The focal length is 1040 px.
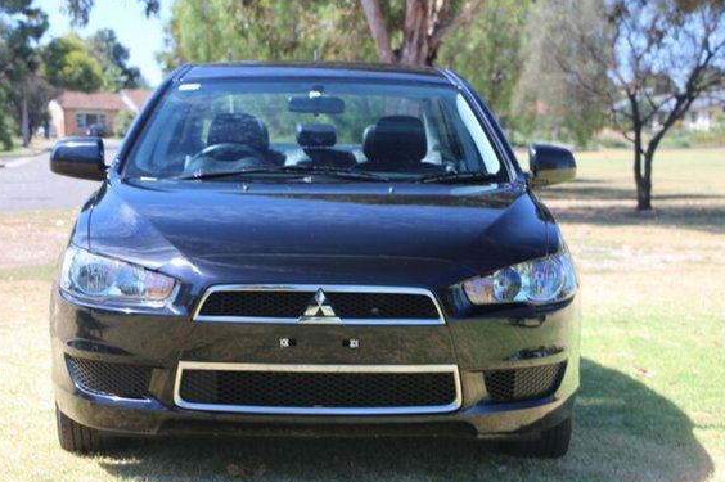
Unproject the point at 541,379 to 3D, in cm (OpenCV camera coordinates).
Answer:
(68, 53, 397)

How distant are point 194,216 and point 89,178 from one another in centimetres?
120

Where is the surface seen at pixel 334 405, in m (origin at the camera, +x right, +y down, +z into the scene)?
(-0.10, 0.60, 3.77)

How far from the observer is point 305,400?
12.4 ft

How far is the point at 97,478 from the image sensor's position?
160 inches

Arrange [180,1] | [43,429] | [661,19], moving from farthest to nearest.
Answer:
[180,1]
[661,19]
[43,429]

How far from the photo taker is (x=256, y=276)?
12.0ft

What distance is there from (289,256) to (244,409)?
573mm

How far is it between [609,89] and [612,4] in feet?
8.47

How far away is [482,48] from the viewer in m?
33.9

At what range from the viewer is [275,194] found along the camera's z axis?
432 centimetres

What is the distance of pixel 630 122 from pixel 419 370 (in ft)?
84.8

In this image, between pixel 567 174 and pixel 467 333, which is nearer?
pixel 467 333

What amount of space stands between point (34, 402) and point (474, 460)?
2.33 meters

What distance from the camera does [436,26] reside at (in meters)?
20.4

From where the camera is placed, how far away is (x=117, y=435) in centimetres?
395

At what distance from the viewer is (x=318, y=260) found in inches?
148

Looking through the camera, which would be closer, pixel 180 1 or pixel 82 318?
pixel 82 318

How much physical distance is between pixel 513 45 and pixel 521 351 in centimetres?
3137

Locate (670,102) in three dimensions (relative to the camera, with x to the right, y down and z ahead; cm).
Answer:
(720, -325, 2444)

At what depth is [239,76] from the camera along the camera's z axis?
17.6 ft

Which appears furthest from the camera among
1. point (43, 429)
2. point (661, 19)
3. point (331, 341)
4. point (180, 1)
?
point (180, 1)
